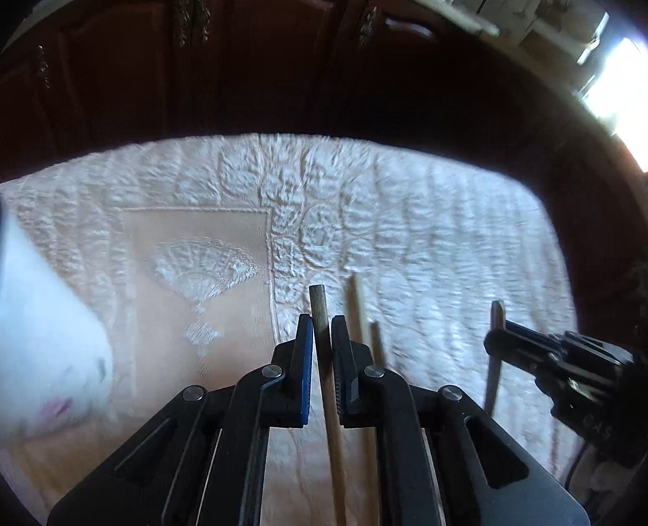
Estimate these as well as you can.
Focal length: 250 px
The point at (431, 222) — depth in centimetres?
20.0 cm
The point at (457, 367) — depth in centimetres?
17.6 cm
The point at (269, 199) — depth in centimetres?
15.8 cm
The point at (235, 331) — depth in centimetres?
14.7 cm
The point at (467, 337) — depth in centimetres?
19.2 cm
